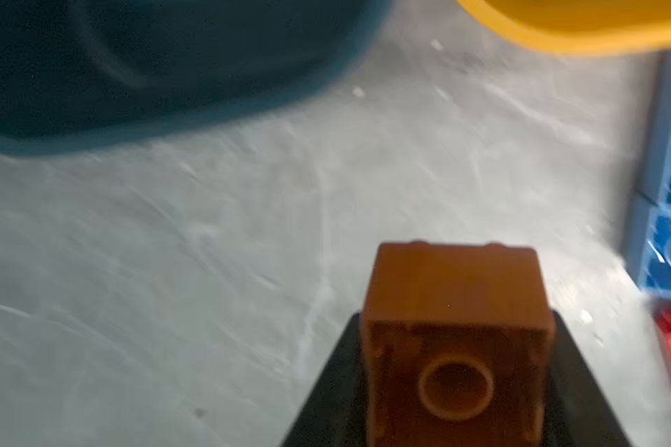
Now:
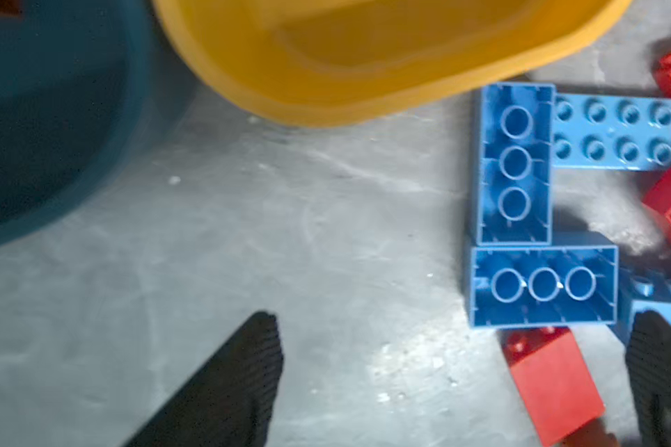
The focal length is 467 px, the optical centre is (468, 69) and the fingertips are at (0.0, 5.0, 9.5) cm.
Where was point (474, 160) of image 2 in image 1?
[660, 120]
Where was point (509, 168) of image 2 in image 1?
out of view
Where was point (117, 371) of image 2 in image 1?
[291, 259]
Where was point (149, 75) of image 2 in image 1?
out of view
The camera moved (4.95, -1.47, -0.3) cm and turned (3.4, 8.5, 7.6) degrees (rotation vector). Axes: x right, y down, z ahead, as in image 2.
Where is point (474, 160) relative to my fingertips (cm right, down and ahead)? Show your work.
Same point in image 1: (660, 120)
Lens distortion: small
Without the rotation = (660, 120) rotated by (-3.4, -8.5, -7.6) degrees = (591, 125)
Disparity in x = 591 − 474 = 117 px
Pixels from centre = 591 − 468 = 123 px
Depth = (focal length × move right − pixels from centre × move ahead) ÷ disparity = (467 × 4.95 − 123 × (-0.3)) ÷ 117 = (2311.65 − (-36.9)) ÷ 117 = 2348.55 ÷ 117 = 20.1 cm
Right of the camera ≈ 0.3 cm
Down from the camera ≈ 3.7 cm
From the fingertips = (right, down, depth) − fingertips = (0.3, 3.7, 20.1) − (0.0, 5.0, 9.5) = (0.3, -1.3, 10.6) cm
If I closed now, would that point be between the fingertips? no
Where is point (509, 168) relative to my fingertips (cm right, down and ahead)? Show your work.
Same point in image 1: out of view, so can't triangulate
Estimated depth ≈ 20.0 cm
Right of the camera ≈ 1.8 cm
Down from the camera ≈ 4.0 cm
From the fingertips = (right, down, depth) − fingertips = (1.8, 4.0, 20.0) − (0.0, 5.0, 9.5) = (1.8, -1.0, 10.5) cm
If I closed now, would that point be between the fingertips? no
